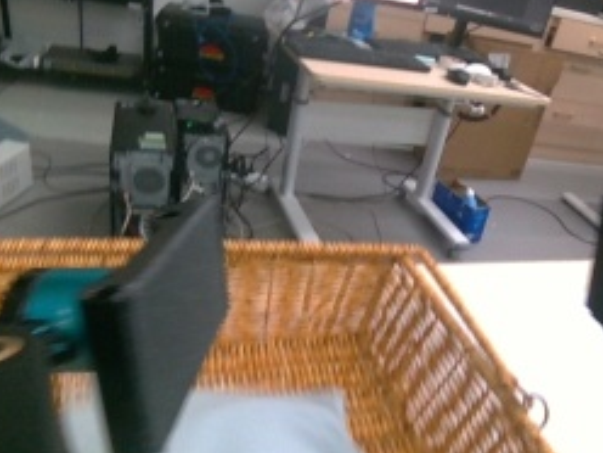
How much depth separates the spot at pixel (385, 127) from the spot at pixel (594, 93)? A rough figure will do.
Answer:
Around 0.9 m
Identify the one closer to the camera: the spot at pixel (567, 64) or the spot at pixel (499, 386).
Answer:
The spot at pixel (499, 386)
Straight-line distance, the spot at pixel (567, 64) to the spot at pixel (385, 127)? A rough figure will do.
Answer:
Around 1.5 m
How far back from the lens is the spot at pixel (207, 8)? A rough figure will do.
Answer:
Around 2.7 m
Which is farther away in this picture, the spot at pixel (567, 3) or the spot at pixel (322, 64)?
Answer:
The spot at pixel (567, 3)
